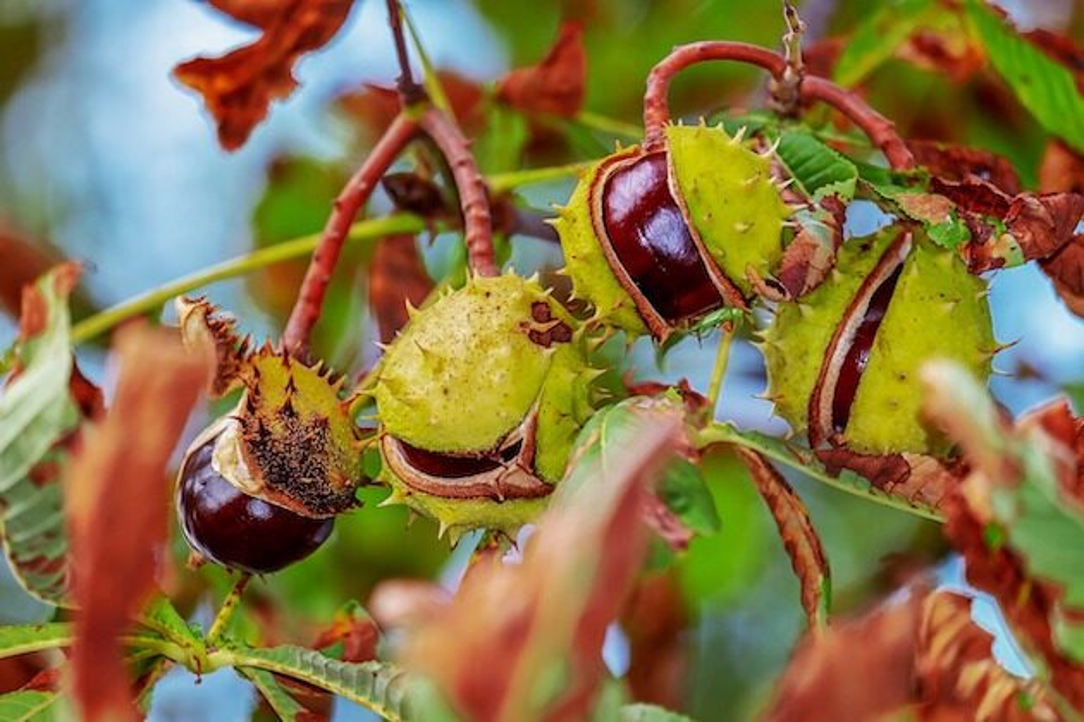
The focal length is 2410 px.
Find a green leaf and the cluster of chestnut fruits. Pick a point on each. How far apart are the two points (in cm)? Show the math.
Green leaf: at (811, 466), depth: about 46.6 cm
Cluster of chestnut fruits: at (535, 360), depth: about 46.6 cm
Difference across the image: about 5.7 cm
Depth difference = 46.6 - 46.6 = 0.0 cm
Total distance = sqrt(difference across the image^2 + depth difference^2) = sqrt(5.7^2 + 0.0^2) = 5.7 cm
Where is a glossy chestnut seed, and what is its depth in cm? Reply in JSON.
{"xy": [656, 239], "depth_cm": 47.0}
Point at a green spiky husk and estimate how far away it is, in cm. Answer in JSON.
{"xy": [482, 392], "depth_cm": 46.5}
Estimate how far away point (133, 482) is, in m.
0.34
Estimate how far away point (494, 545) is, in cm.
48.5
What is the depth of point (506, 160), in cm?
64.9
